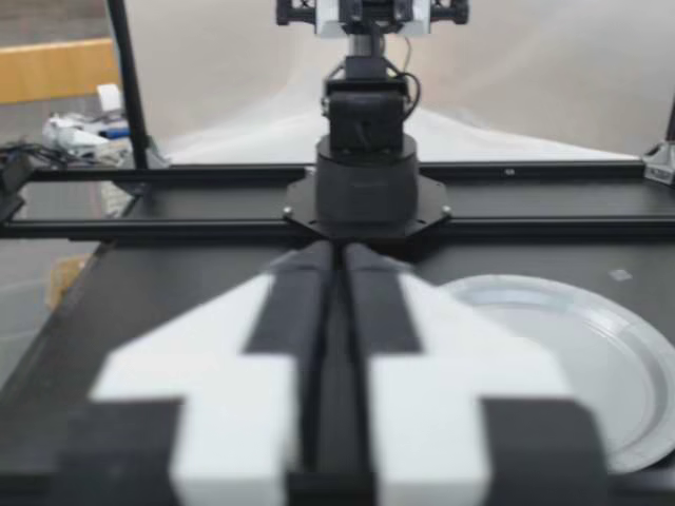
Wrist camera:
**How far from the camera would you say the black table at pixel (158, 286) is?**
The black table at pixel (158, 286) lies at roughly 0.723 metres from the camera.

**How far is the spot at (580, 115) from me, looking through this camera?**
In camera coordinates, the spot at (580, 115) has a depth of 1.132 metres.

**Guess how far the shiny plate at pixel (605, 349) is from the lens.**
In camera coordinates, the shiny plate at pixel (605, 349) has a depth of 0.593 metres.

